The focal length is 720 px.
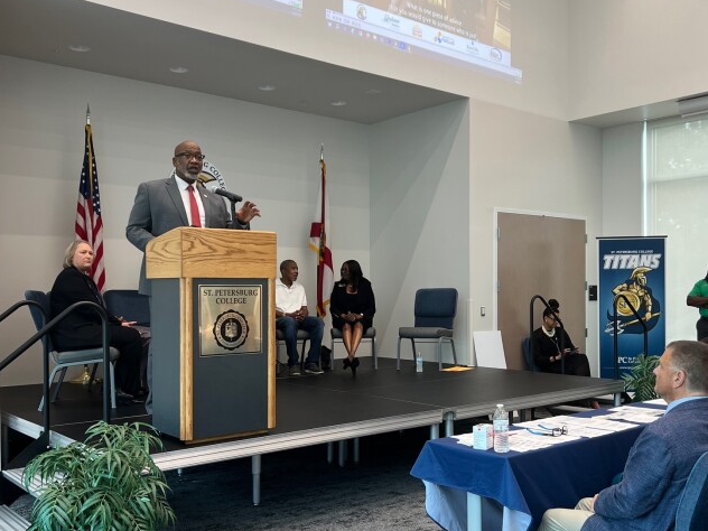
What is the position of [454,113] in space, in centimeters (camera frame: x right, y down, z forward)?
(110, -166, 798)

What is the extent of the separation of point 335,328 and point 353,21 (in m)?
3.00

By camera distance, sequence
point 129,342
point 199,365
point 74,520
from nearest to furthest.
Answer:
point 74,520 → point 199,365 → point 129,342

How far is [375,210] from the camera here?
29.5ft

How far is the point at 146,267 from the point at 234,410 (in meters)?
0.89

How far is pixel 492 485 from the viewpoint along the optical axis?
103 inches

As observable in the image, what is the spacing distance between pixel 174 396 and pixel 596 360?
6921 millimetres

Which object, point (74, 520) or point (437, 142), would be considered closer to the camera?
point (74, 520)

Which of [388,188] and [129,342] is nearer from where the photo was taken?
[129,342]

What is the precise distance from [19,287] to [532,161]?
570 centimetres

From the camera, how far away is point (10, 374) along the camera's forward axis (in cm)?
611

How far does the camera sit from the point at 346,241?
8.79 meters

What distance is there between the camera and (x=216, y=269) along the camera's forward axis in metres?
3.46

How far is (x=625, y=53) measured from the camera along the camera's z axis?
844 centimetres

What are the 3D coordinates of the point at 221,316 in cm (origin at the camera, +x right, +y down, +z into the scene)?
(-65, 25, 349)

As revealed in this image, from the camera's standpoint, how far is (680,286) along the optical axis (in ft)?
28.7

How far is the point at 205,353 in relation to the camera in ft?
11.3

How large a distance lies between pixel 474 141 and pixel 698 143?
9.44 ft

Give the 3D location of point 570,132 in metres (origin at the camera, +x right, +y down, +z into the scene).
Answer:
(2.71, -1.65, 9.06)

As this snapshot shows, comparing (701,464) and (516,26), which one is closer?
(701,464)

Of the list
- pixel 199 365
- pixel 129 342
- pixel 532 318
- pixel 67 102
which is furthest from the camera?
pixel 532 318

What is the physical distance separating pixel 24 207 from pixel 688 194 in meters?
7.29

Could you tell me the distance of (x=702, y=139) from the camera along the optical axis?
28.1 ft
